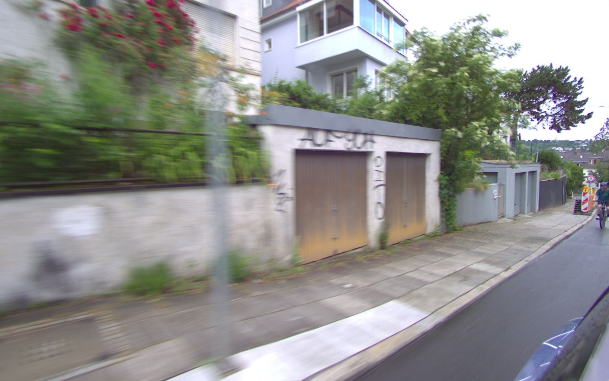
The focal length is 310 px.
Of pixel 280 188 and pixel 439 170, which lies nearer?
pixel 280 188

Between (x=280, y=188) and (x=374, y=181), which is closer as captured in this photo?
(x=280, y=188)

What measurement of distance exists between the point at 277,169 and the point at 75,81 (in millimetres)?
2750

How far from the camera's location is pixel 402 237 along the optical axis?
785 centimetres

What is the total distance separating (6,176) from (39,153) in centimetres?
34

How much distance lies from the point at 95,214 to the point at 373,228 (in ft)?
17.2

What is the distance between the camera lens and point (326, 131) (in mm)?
5718

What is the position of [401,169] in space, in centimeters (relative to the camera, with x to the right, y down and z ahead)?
(250, -41, 777)

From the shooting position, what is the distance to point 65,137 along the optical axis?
10.9 ft

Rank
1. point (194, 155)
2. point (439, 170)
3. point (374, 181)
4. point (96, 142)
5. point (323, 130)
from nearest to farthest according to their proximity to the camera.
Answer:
point (96, 142)
point (194, 155)
point (323, 130)
point (374, 181)
point (439, 170)

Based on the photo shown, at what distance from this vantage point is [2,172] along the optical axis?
3.08 m

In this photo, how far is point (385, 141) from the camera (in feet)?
22.8

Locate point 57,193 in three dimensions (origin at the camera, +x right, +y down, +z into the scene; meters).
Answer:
(-2.45, 0.06, 3.17)

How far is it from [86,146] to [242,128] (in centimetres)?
200

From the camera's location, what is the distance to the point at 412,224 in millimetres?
8212

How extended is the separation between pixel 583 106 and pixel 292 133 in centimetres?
4041

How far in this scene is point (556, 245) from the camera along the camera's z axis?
805 cm

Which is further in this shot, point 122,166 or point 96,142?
point 122,166

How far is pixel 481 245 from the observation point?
24.8ft

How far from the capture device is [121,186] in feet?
11.5

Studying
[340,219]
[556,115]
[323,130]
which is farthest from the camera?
[556,115]

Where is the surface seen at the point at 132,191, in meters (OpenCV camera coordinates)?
(-1.94, 0.05, 3.62)

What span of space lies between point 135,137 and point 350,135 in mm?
3784
